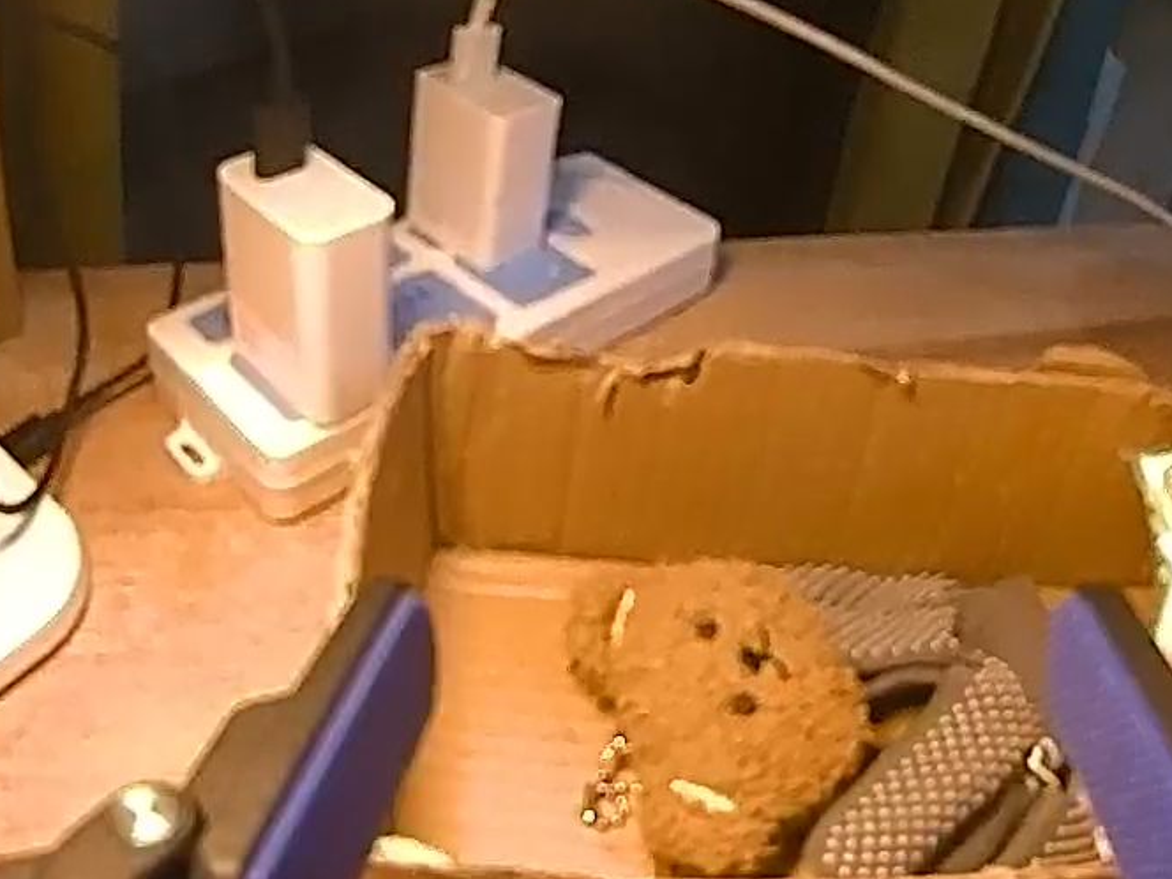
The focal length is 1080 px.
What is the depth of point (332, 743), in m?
0.087
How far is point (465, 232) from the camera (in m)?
0.330
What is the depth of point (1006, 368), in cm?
39.6
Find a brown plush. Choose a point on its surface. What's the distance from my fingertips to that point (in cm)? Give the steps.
Where the fingertips would meet: at (728, 610), depth: about 13.1 cm
Brown plush: at (715, 717), depth: about 20.9 cm
Forward = object depth - fingertip depth = 20.9 - 13.1 = 7.8 cm
Right of the fingertips: about -0.3 cm
Down from the fingertips: about 4.4 cm
Straight-line distance = sqrt(forward^2 + right^2 + down^2) = sqrt(7.8^2 + (-0.3)^2 + 4.4^2) = 9.0 cm
